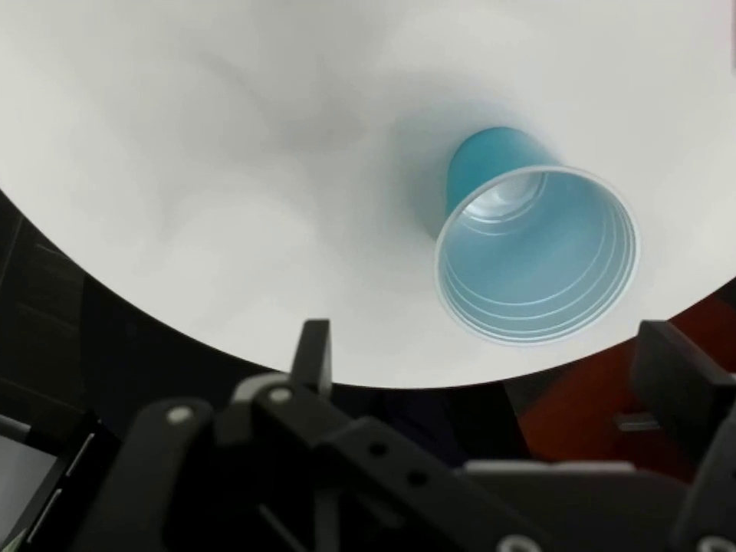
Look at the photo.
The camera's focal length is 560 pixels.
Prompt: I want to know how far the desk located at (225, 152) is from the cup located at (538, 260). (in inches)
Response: approx 8.1 inches

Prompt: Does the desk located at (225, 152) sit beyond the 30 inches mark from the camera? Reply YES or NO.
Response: NO

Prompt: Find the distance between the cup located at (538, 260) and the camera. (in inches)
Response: About 13.1 inches from the camera.

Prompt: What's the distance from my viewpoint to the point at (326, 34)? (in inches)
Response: The camera is 12.8 inches from the point at (326, 34).

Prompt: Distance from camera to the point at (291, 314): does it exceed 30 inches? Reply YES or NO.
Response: NO

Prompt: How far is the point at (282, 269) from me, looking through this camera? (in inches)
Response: Roughly 16.0 inches from the viewpoint.

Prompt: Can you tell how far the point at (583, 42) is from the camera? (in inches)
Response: That's 12.7 inches.

